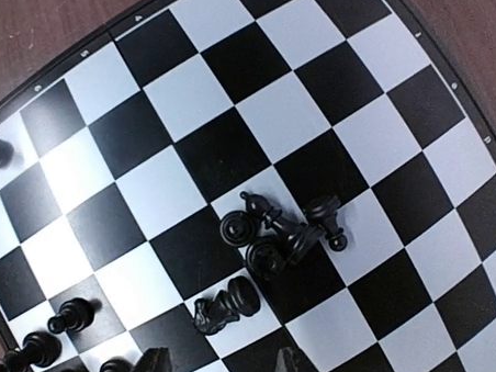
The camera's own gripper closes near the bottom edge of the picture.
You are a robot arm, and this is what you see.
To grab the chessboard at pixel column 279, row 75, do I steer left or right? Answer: right
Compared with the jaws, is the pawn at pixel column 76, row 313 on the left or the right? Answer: left
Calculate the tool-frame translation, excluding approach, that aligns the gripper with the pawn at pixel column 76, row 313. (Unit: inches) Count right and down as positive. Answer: [-2.6, 1.4]
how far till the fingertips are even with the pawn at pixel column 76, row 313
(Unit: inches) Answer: 2.1
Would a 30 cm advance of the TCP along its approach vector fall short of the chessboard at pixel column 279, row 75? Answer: nope
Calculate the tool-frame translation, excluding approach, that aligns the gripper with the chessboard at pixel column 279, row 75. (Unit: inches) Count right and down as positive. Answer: [1.0, -2.3]
